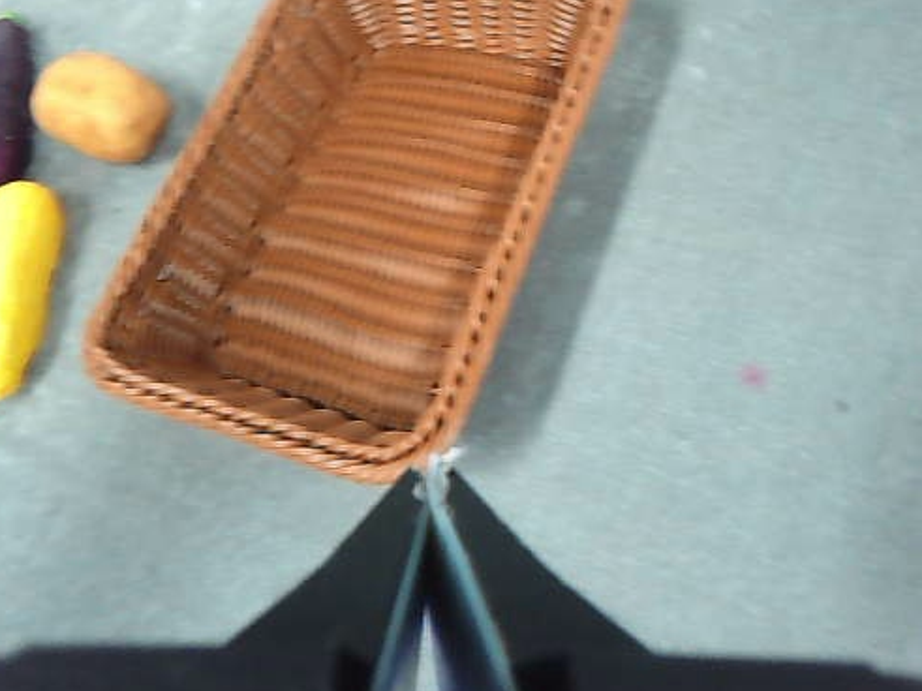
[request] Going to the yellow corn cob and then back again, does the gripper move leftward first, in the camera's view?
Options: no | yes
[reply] yes
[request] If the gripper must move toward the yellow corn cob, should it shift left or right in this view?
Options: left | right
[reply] left
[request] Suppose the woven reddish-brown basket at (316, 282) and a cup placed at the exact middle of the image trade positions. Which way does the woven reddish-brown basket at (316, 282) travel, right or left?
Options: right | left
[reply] right
